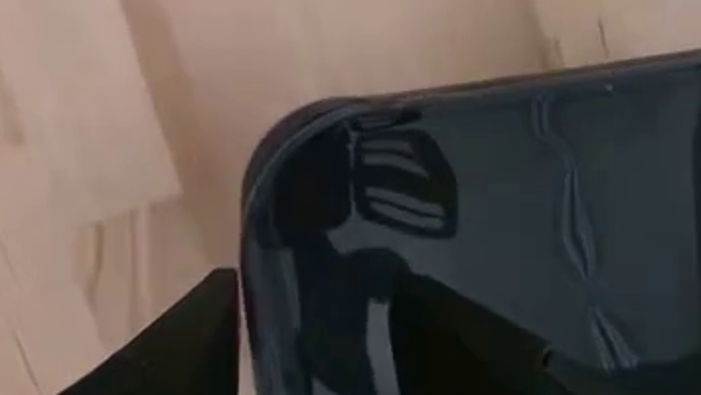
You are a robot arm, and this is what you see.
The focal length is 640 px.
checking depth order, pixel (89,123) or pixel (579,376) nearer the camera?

pixel (579,376)

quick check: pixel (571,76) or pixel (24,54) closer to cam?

pixel (24,54)

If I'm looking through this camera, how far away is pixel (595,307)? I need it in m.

0.250

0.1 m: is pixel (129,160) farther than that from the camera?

yep

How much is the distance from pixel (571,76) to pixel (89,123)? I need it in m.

0.171

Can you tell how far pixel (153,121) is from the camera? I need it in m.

0.217

